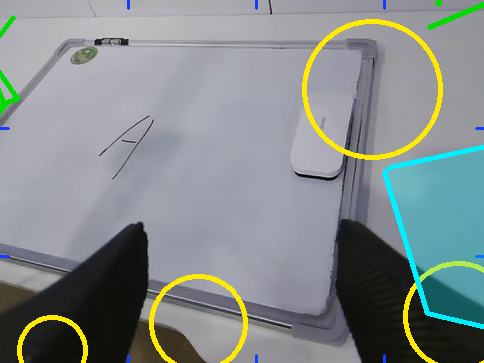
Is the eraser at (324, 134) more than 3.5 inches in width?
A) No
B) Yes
A) No
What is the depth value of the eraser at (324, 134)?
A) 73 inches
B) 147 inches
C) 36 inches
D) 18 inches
D) 18 inches
